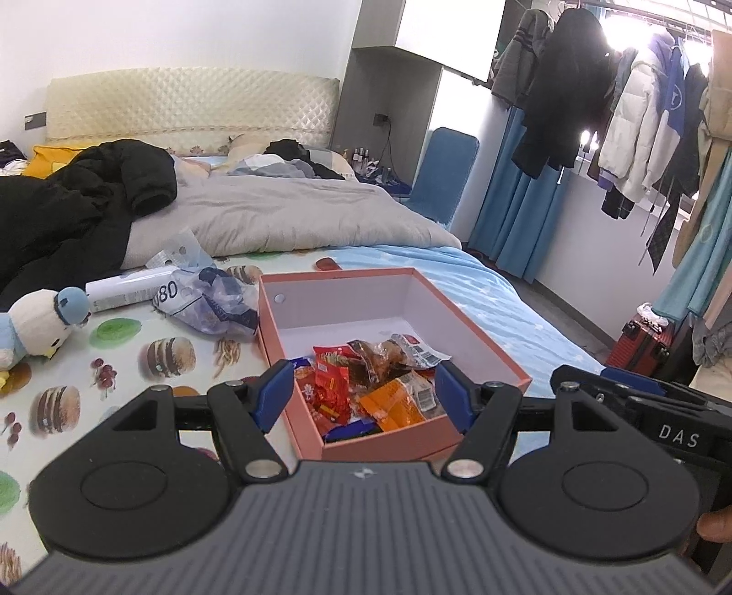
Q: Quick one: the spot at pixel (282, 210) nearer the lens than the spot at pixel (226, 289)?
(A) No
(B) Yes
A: (A) No
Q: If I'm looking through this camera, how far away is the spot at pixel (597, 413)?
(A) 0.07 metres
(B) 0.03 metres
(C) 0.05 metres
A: (A) 0.07 metres
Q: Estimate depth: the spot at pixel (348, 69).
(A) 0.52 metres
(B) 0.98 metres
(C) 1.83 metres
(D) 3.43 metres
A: (C) 1.83 metres
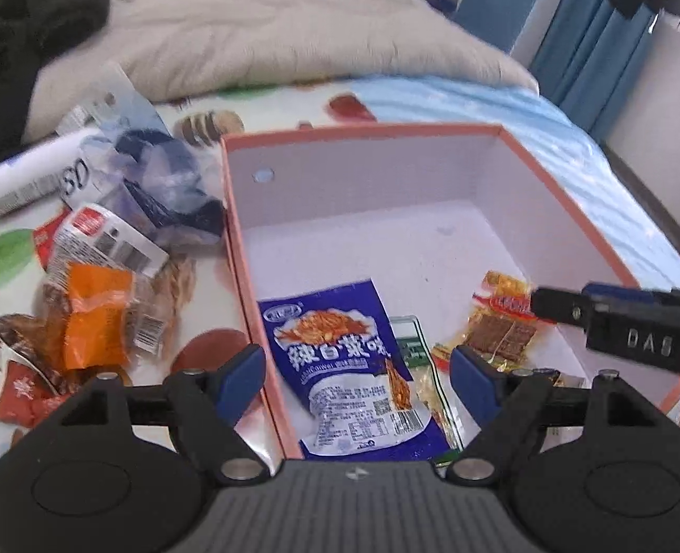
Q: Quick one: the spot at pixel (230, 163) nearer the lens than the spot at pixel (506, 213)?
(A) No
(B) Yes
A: (B) Yes
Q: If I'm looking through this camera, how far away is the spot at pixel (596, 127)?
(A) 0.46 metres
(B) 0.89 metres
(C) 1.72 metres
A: (C) 1.72 metres
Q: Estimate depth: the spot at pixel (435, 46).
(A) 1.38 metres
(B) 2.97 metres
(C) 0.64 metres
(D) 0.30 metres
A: (C) 0.64 metres
